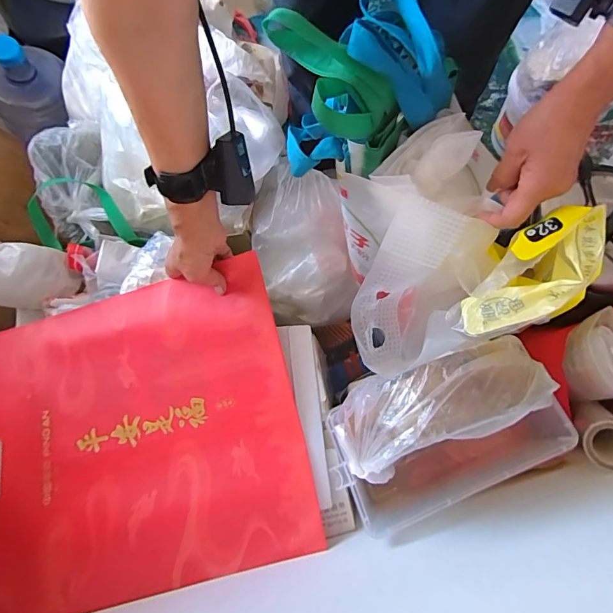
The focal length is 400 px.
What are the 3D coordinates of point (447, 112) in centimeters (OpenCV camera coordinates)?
(17.1, -23.6, 46.1)

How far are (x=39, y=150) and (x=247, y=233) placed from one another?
1.298 feet

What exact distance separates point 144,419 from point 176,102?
1.330 feet

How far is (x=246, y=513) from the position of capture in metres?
0.503

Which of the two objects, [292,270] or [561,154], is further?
[292,270]

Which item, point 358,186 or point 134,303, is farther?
point 134,303

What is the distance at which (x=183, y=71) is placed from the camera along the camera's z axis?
1.024 feet

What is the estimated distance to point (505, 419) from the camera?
365 millimetres

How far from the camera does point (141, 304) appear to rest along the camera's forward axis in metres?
0.577

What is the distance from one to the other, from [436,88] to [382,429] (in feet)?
1.171

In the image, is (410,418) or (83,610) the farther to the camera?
(83,610)

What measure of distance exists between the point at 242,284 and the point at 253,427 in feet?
0.610

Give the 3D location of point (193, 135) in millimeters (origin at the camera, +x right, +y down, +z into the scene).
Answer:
(-104, -159, 363)

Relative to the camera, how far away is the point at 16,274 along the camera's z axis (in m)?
0.647

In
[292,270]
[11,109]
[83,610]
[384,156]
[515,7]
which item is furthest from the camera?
[11,109]

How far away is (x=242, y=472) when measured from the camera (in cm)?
51.9

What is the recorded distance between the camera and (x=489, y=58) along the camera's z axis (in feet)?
1.691

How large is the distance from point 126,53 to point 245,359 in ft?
1.182

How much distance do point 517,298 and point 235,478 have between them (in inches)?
15.34

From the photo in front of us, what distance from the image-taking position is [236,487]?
1.688ft

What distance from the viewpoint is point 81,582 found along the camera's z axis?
1.704 feet

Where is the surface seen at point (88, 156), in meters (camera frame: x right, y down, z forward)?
(-0.400, -0.278, 0.735)

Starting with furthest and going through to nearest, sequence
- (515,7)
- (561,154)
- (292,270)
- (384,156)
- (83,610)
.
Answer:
1. (292,270)
2. (83,610)
3. (515,7)
4. (384,156)
5. (561,154)
